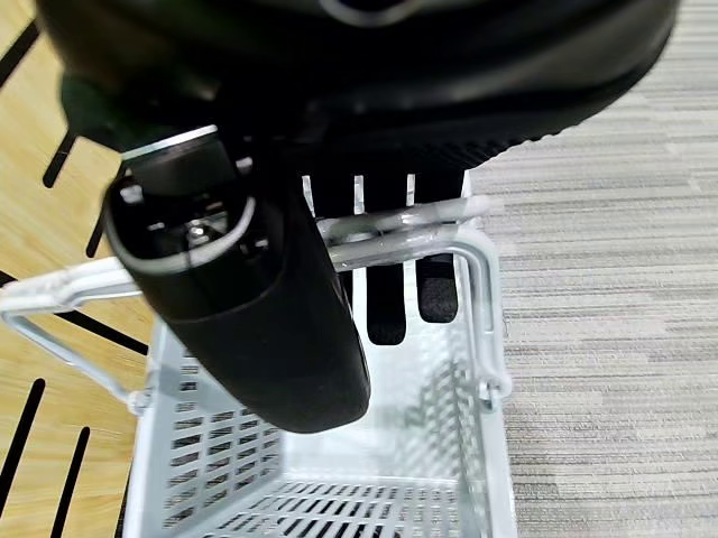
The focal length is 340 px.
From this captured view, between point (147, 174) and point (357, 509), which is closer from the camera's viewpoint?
point (147, 174)

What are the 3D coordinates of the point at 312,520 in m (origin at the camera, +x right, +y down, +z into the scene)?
(-0.041, 0.218, 0.307)

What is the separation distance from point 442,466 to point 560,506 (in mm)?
270

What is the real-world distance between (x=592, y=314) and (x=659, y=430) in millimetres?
207

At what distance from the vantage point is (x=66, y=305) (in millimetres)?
122

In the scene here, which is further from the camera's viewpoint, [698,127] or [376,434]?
[698,127]

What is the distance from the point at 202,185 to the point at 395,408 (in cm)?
41.5

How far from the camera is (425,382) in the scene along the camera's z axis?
0.43m

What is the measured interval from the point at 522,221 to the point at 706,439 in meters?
0.48

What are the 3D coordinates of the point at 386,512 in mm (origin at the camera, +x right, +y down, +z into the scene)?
(27, 223, 323)

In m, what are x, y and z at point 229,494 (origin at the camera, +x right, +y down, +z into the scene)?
(-0.116, 0.194, 0.305)

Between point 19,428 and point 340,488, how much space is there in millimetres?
342

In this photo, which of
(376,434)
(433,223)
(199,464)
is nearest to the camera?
(433,223)

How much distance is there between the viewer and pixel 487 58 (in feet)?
0.15

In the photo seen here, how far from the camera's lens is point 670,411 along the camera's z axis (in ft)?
1.80

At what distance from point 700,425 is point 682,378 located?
0.247 feet

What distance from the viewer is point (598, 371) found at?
1.932 ft

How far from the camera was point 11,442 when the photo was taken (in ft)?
1.11

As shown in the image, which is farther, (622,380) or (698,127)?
(698,127)

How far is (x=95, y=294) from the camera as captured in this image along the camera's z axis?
116 millimetres

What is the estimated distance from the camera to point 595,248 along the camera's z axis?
2.269ft

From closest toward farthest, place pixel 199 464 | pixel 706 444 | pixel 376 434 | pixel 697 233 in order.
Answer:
pixel 199 464
pixel 376 434
pixel 706 444
pixel 697 233

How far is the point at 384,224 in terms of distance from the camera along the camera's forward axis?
88 mm
